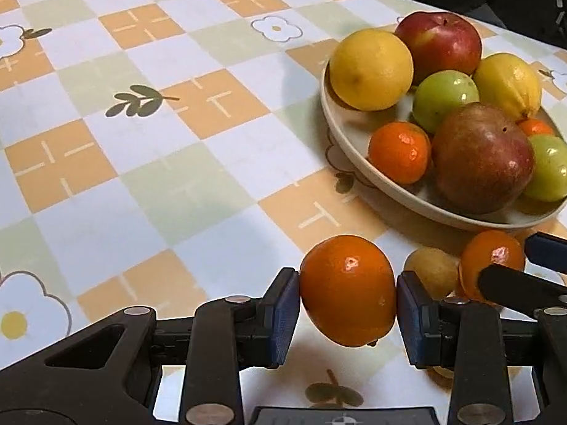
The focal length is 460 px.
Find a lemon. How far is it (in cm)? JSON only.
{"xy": [370, 72], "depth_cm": 28.9}
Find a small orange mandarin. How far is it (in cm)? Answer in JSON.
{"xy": [401, 145], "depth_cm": 26.5}
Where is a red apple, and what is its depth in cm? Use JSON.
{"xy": [441, 39], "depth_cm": 32.2}
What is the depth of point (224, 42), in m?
0.34
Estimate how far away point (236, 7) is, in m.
0.38
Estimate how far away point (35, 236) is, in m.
0.19
